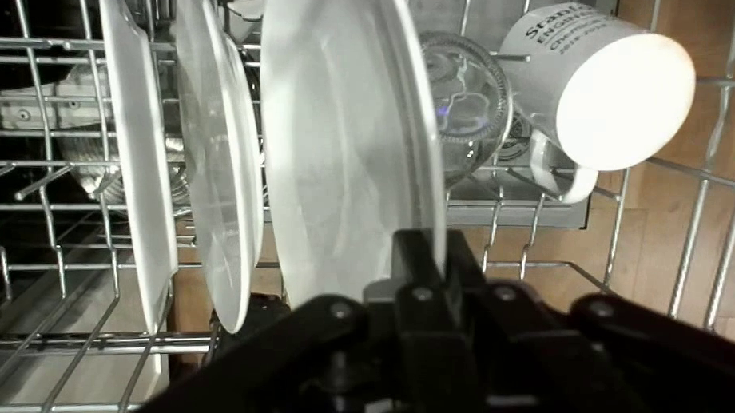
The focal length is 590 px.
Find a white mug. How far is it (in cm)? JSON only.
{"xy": [602, 81], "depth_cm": 32.3}
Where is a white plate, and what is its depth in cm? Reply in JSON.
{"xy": [127, 44], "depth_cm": 25.7}
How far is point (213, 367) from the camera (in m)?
0.103
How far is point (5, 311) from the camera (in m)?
0.436
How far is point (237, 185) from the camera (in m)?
0.241
